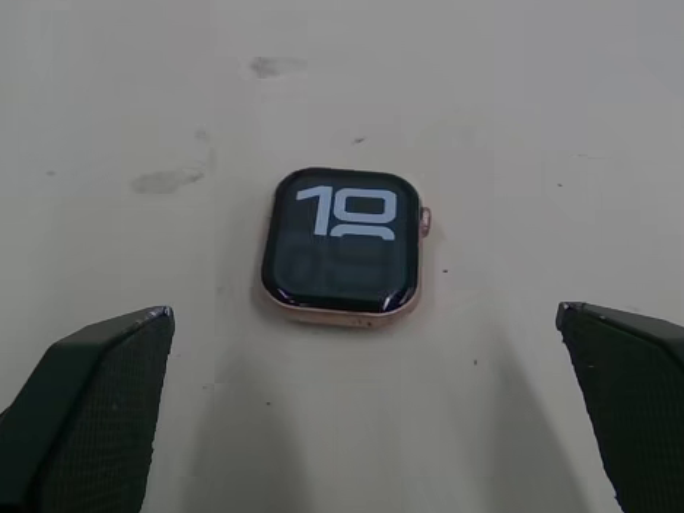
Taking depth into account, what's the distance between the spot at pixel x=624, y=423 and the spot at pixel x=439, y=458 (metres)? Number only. 0.039
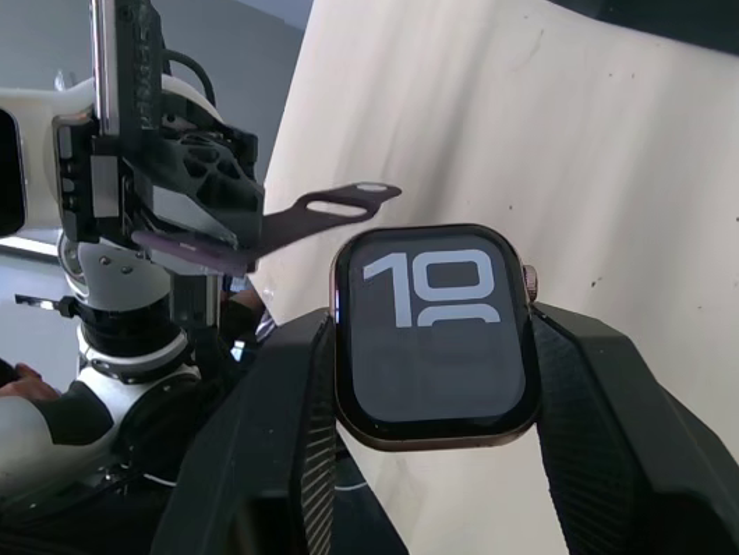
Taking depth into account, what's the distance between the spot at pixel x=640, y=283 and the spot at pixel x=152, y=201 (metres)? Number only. 0.149
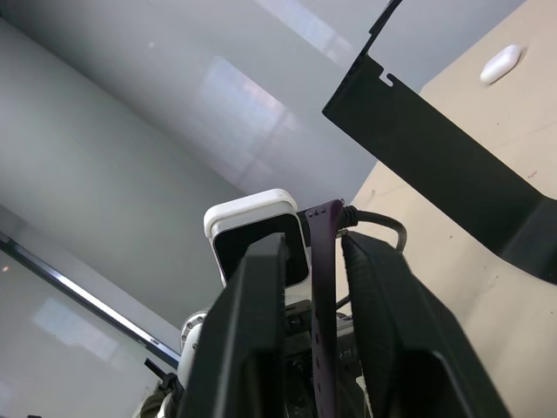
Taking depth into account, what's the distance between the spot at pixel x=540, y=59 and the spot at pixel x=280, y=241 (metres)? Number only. 0.482
